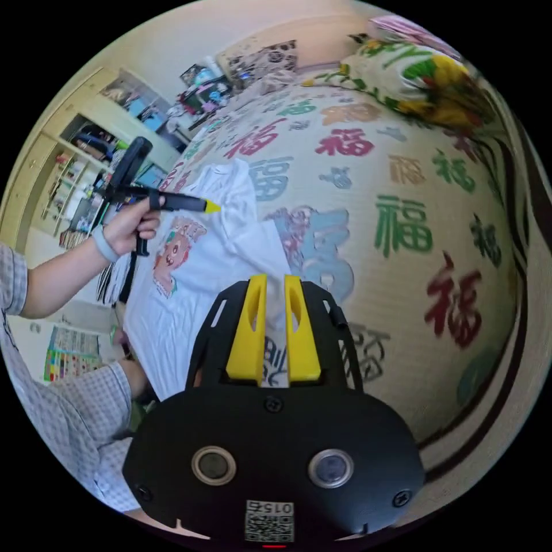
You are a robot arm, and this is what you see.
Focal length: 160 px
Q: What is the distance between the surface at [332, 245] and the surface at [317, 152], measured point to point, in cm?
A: 24.1 cm
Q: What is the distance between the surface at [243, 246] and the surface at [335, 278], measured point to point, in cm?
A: 17.5 cm
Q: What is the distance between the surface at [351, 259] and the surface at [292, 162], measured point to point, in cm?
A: 26.3 cm
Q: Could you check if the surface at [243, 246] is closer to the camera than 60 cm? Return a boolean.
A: true
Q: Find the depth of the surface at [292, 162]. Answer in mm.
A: That's 308 mm.
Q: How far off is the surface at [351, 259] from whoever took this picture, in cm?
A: 21.5 cm or so.
